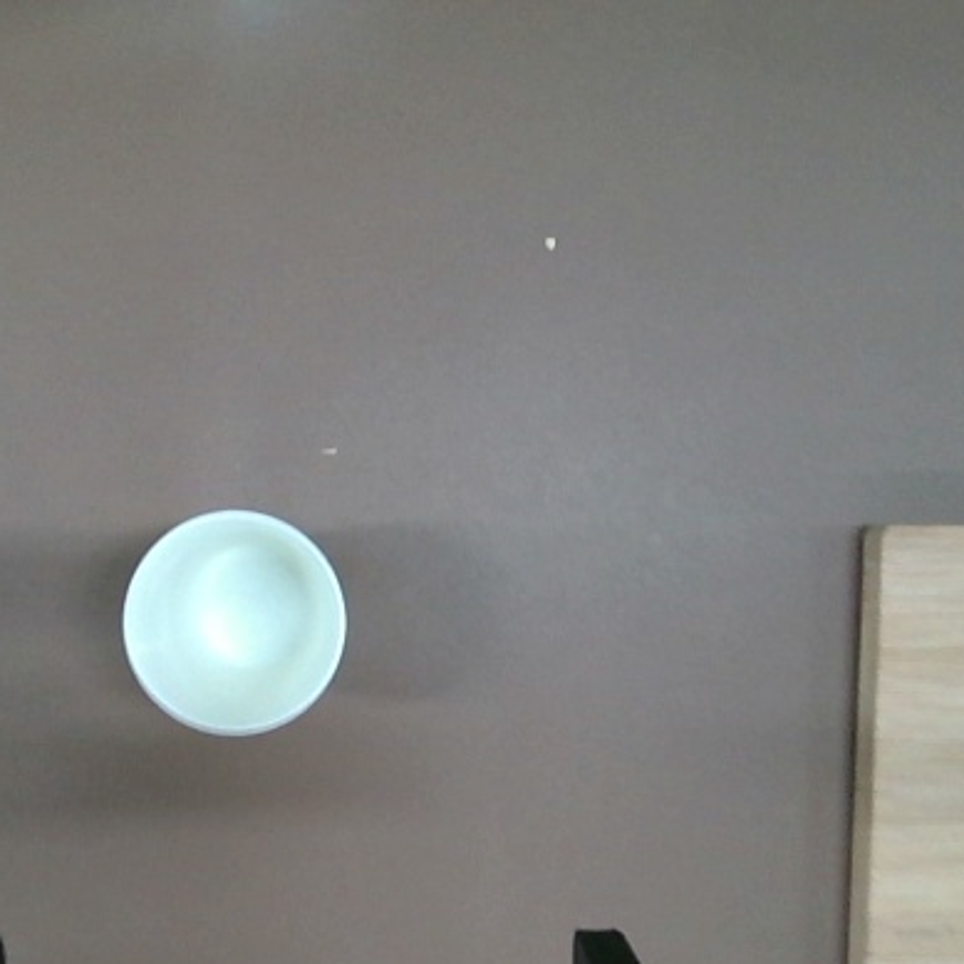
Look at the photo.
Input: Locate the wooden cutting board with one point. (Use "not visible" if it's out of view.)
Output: (955, 821)
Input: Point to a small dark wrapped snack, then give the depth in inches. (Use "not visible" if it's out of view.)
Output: not visible
